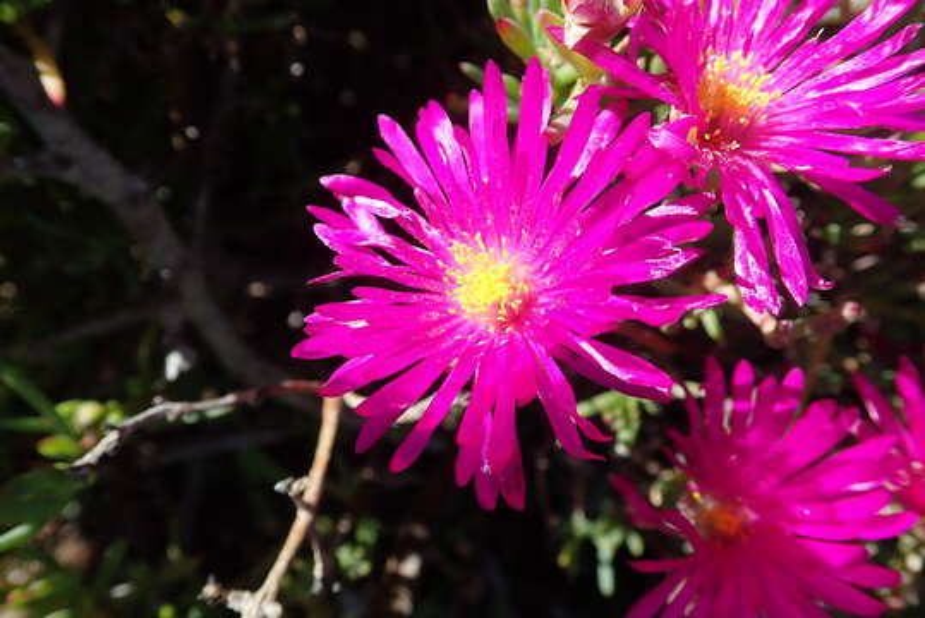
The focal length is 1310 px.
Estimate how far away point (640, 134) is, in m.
0.127
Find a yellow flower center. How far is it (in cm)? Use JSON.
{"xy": [731, 96], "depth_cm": 14.1}
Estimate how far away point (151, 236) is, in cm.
16.7
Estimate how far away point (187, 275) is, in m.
0.174
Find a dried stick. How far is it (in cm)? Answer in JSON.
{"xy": [182, 411], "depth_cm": 15.3}
